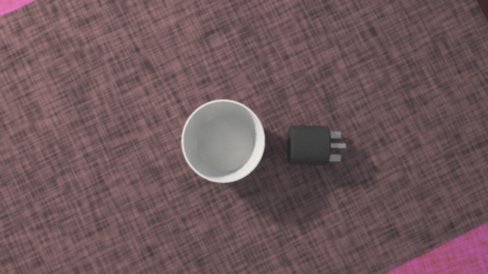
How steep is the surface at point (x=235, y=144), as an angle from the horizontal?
Around 0 degrees.
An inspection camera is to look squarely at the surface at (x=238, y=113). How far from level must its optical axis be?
Around 11 degrees.
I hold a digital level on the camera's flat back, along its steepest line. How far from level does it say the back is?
Around 3 degrees.
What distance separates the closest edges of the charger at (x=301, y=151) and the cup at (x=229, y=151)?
Around 2.5 cm.
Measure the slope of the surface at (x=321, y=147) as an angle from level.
Around 3 degrees.
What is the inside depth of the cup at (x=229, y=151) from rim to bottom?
Around 4.8 cm.
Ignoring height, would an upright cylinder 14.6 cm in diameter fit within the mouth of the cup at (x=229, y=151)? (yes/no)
No.
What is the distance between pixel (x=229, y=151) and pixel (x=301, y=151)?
Around 7.2 cm.
